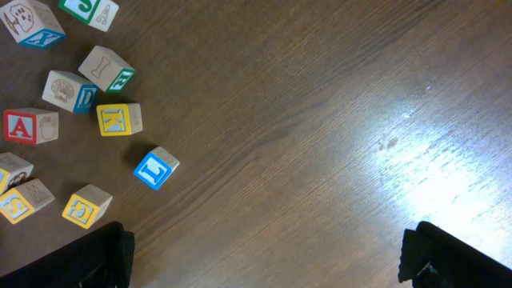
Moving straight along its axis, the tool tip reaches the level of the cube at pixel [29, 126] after 16 centimeters.
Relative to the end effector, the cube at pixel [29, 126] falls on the left.
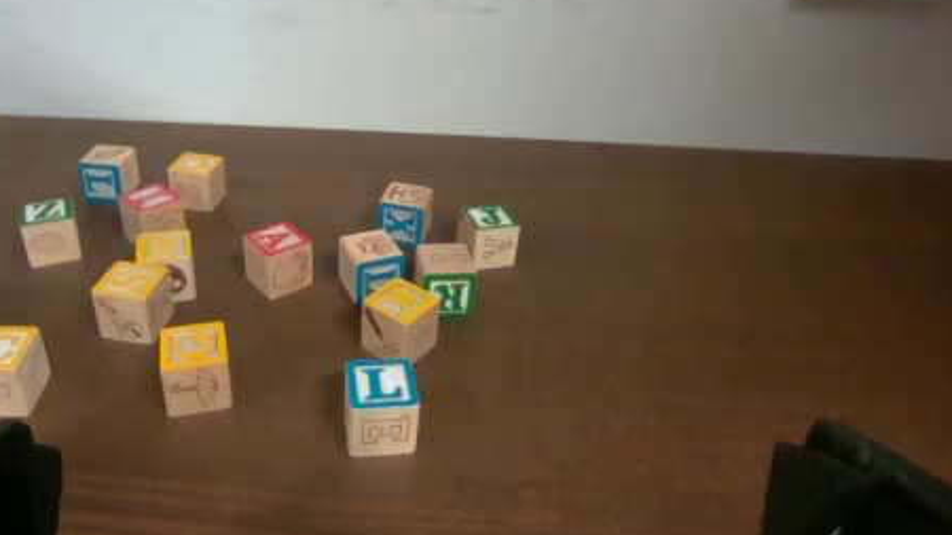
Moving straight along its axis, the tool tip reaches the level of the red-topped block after 28 centimeters.
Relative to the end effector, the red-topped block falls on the left.
